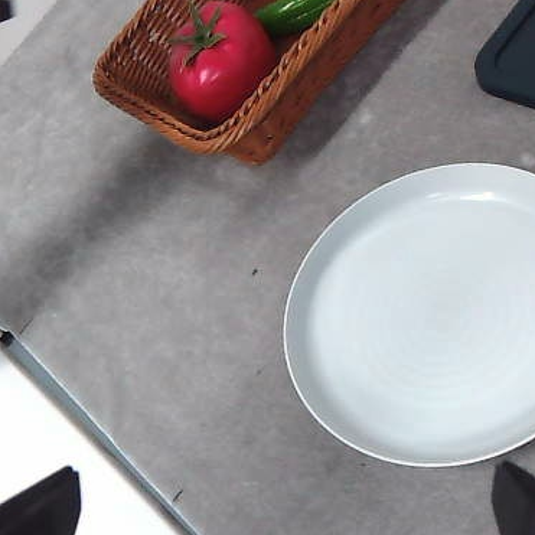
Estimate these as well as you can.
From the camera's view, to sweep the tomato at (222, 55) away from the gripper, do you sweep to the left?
yes

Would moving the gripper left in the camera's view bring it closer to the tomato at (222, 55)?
yes

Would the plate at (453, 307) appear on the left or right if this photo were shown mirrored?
left

